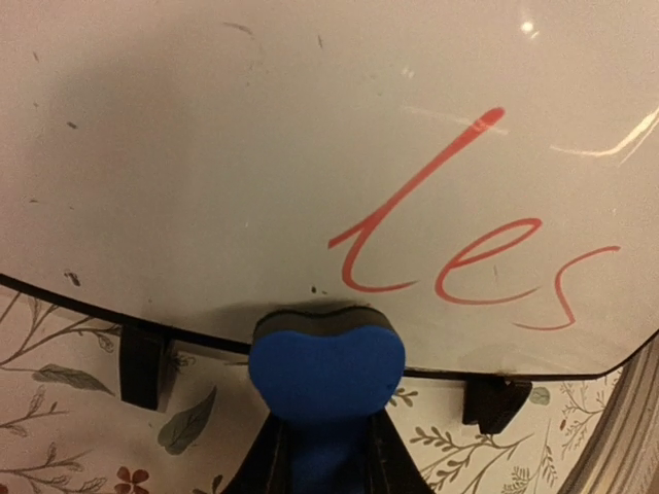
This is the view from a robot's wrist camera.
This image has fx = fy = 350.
Input: The spot at pixel (521, 295) closer than the blue eraser located at (327, 373)? Return a boolean.
Output: false
Input: Does the spot at pixel (367, 42) or the spot at pixel (510, 181) sit farther from the camera?
Output: spot at pixel (510, 181)
Input: What distance is there between the spot at pixel (73, 115) and the blue eraser located at (327, 373)? Use cm. Number only.
Output: 8.7
Input: Give me the range from the camera to the spot at pixel (501, 273). Use cm. Number only.
Output: 10.1
